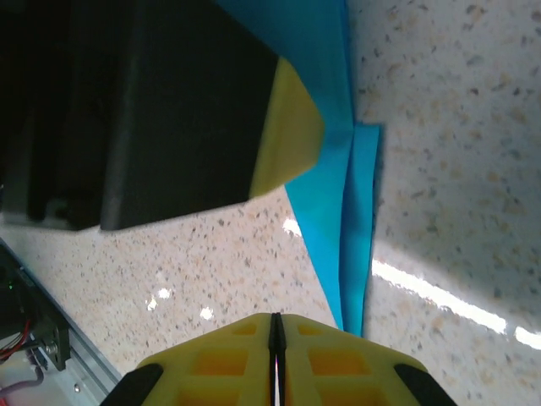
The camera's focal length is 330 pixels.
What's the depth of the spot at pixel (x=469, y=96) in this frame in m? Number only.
0.094
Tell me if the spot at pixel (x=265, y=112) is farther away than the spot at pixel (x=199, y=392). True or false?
true
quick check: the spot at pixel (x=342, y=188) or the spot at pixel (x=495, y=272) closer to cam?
spot at pixel (x=495, y=272)
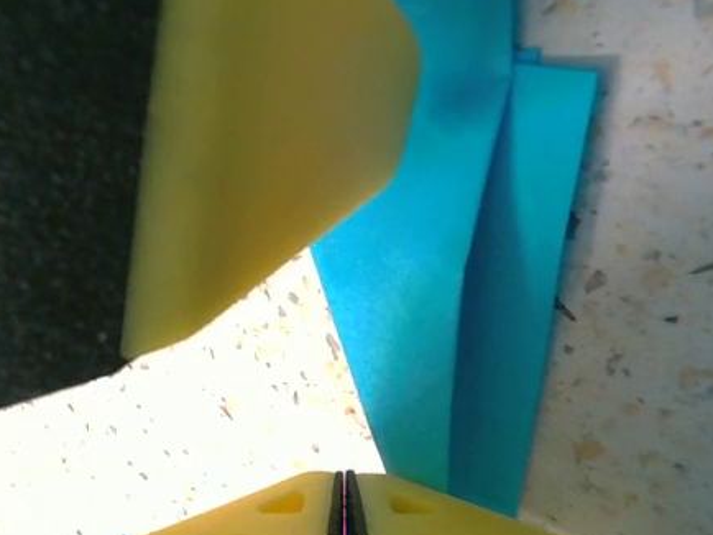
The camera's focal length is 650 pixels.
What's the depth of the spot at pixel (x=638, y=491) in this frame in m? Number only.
0.081
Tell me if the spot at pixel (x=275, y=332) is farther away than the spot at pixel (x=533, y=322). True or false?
true
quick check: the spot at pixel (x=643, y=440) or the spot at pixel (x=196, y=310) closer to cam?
spot at pixel (x=196, y=310)
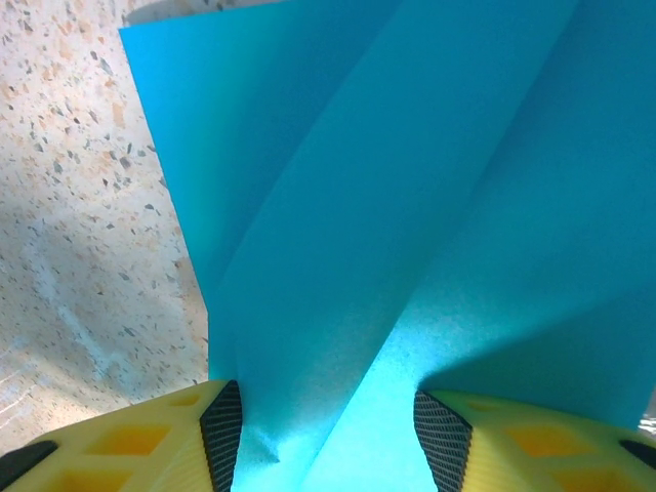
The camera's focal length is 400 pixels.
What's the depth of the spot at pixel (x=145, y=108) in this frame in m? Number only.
0.083
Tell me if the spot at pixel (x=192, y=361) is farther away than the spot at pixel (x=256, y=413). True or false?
true
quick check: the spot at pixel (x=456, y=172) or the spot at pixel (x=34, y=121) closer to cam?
spot at pixel (x=456, y=172)
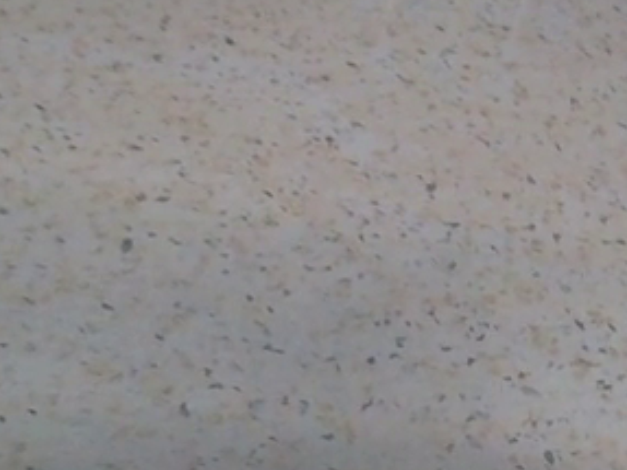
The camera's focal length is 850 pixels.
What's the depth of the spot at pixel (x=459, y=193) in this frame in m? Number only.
0.270
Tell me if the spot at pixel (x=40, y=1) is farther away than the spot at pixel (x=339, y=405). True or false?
true
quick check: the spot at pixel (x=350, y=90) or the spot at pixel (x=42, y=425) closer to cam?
spot at pixel (x=42, y=425)
